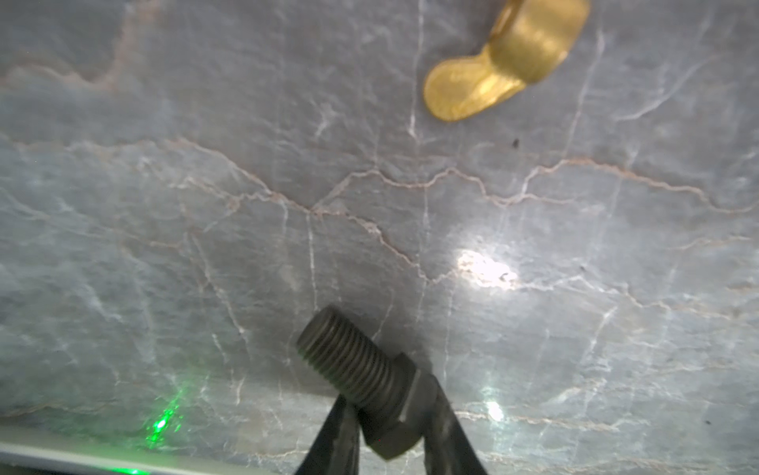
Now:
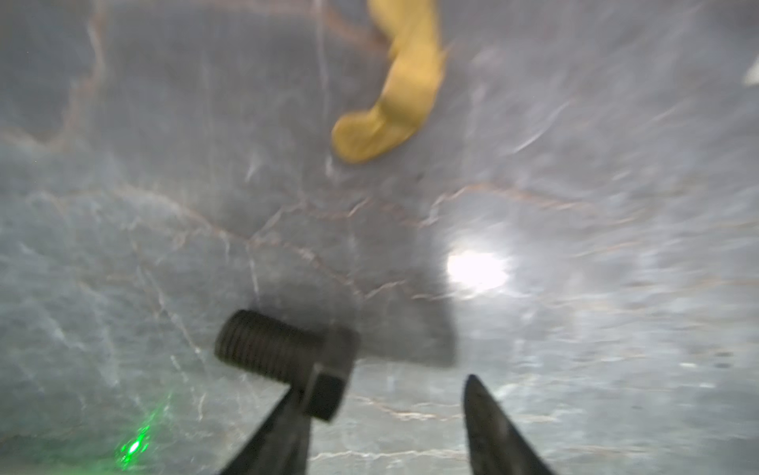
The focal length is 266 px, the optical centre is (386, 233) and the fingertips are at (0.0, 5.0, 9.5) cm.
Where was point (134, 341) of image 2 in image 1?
[175, 316]
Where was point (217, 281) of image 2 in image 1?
[270, 254]
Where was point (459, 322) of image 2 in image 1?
[531, 316]
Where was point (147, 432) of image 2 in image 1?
[180, 413]
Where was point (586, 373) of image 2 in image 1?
[661, 381]
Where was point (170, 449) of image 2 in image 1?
[203, 432]
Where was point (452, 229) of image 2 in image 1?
[542, 209]
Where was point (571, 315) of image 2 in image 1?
[658, 316]
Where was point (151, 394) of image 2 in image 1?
[188, 374]
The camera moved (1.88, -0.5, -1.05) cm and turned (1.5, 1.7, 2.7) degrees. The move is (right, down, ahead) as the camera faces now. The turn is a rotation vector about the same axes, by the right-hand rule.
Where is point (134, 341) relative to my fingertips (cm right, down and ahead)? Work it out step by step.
Match in image 1: (175, 316)
Lens distortion: small
Corrected for the turn = (175, 316) rotated by (-1.5, -1.7, -2.7) degrees = (164, 336)
Disparity in x = 164 - 134 = 30 px
Pixels from centre = 164 - 386 = -222 px
Depth = (focal length * move right - pixels from centre * move ahead) / disparity = (266 * 1.88 - (-222) * (-1.05)) / 30 = (500.08 - 233.1) / 30 = 266.98 / 30 = 8.9 cm
Right of the camera ≈ -8.5 cm
Down from the camera ≈ 3.4 cm
Offset = (right, down, depth) - fingertips = (-8.5, 3.4, 8.9) - (0.0, 5.0, 9.5) = (-8.5, -1.6, -0.6) cm
Would the fingertips close on that exact spot? no
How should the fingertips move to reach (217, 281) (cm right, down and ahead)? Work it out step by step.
Match in image 1: (270, 254)
Lens distortion: small
Corrected for the turn = (270, 254) rotated by (-1.5, -1.7, -2.7) degrees = (261, 267)
Disparity in x = 261 - 217 = 44 px
Pixels from centre = 261 - 386 = -125 px
Depth = (focal length * move right - pixels from centre * move ahead) / disparity = (266 * 1.88 - (-125) * (-1.05)) / 44 = (500.08 - 131.25) / 44 = 368.83 / 44 = 8.4 cm
Right of the camera = (x - centre x) * depth / focal length = (217 - 386) * 8.4 / 266 = -5.3 cm
Down from the camera = (y - centre y) * depth / focal length = (281 - 233) * 8.4 / 266 = 1.5 cm
Offset = (right, down, depth) - fingertips = (-5.3, 1.5, 8.4) - (0.0, 5.0, 9.5) = (-5.3, -3.5, -1.1) cm
Would the fingertips close on that exact spot? no
